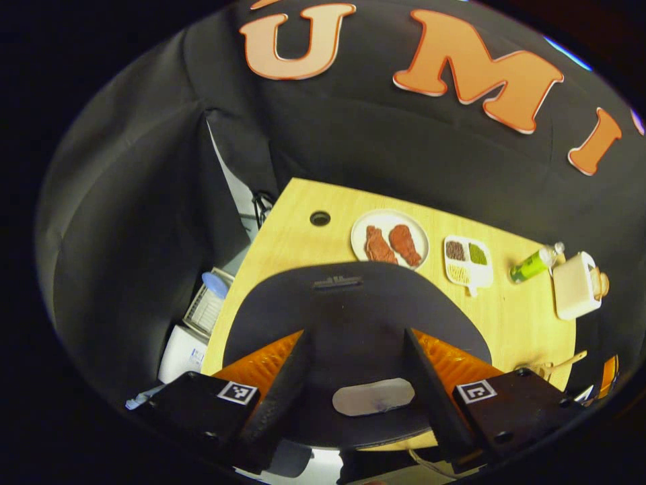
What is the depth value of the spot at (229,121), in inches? 24.3
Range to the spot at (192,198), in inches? 29.2
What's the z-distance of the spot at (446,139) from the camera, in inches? 15.5
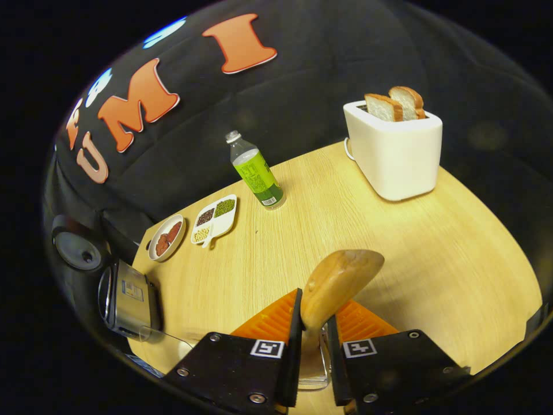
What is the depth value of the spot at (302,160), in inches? 21.4
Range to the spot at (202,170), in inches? 25.6
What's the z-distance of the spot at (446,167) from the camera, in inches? 19.3
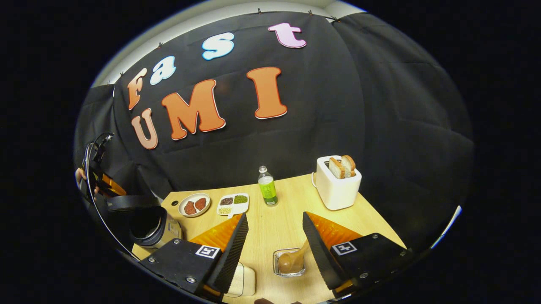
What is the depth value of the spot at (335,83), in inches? 23.7
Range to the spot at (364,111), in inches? 26.2
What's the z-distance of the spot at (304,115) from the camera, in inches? 26.6
